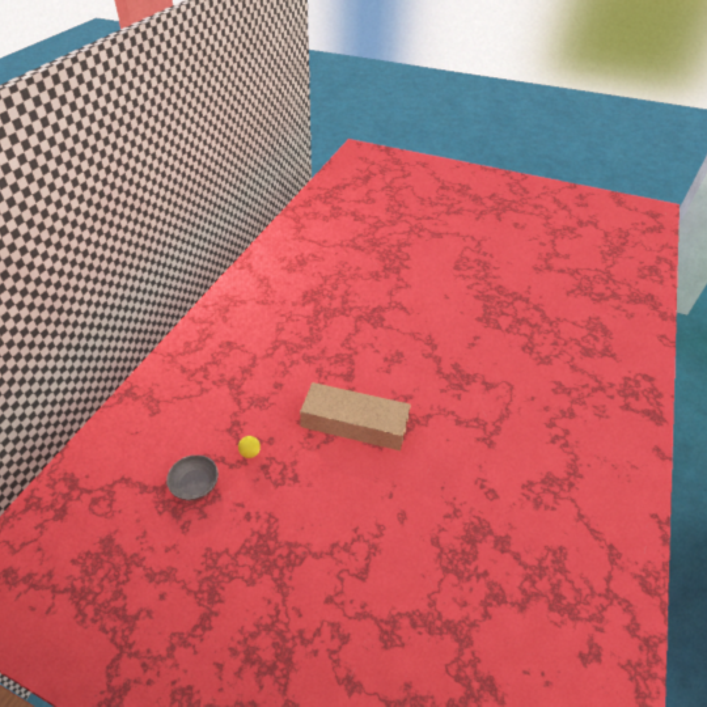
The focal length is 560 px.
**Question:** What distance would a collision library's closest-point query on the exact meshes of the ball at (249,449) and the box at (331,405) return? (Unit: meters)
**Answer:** 0.096

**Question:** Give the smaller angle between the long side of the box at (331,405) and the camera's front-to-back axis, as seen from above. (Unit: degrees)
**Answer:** 78

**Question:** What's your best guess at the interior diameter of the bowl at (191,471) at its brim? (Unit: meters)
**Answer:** 0.090

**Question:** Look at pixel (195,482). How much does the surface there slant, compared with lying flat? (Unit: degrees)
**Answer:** 0

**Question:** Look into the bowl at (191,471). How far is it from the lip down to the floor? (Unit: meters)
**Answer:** 0.021

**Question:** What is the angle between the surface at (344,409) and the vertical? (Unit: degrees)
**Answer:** 90

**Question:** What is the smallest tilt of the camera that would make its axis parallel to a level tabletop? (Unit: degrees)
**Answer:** 46

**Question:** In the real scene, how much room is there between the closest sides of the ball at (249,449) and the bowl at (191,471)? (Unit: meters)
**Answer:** 0.051

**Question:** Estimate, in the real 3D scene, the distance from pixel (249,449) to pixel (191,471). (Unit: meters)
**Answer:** 0.120

